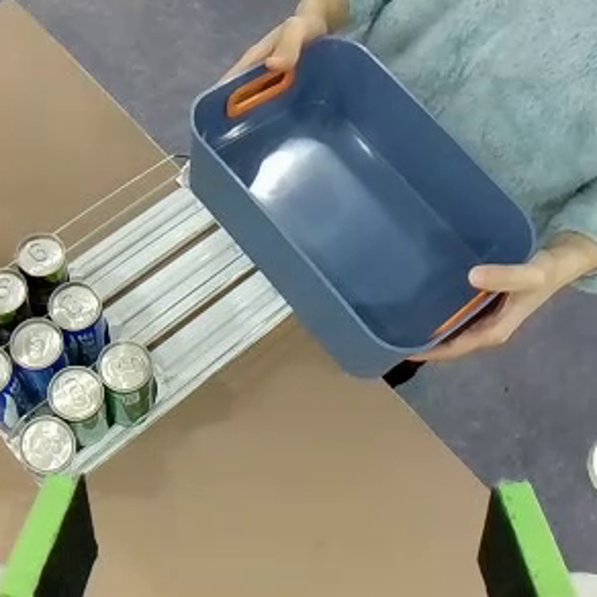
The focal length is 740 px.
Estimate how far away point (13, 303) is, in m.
0.698
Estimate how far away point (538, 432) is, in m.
1.822
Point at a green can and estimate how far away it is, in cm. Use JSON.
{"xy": [123, 364], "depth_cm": 67.1}
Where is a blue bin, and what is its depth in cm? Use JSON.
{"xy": [338, 182], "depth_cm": 71.7}
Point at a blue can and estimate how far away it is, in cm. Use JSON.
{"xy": [37, 354], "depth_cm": 66.0}
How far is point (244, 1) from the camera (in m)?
2.293
